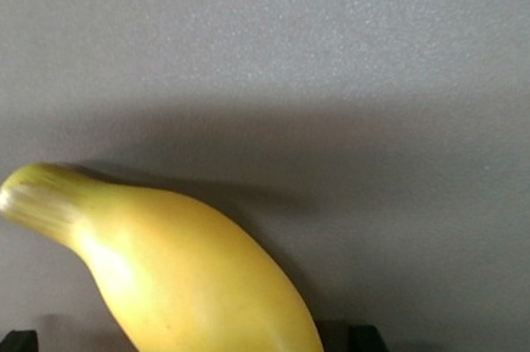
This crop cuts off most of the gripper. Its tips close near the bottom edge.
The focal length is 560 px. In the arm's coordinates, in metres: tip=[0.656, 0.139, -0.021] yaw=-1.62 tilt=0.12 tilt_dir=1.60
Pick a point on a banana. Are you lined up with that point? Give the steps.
Banana: at (221, 328)
Where the gripper would land: (195, 343)
Offset right in the image ≈ 0.014 m
Offset up in the image ≈ 0.023 m
Image right, in the arm's axes = (cos(yaw), sin(yaw)) = (cos(-1.62), sin(-1.62)) = (-0.049, -0.999)
Image up, in the arm's axes = (-sin(yaw), cos(yaw)) = (0.999, -0.049)
Move = offset right · image right + offset up · image up = 0.014 · (-0.049, -0.999) + 0.023 · (0.999, -0.049) = (0.022, -0.015) m
Goal = tip + move = (0.656, 0.139) + (0.022, -0.015) = (0.678, 0.124) m
Length of the move = √(0.022² + (-0.015)²) = 0.027 m
Lined up (within 0.02 m)? 0.027 ≥ 0.02, so no
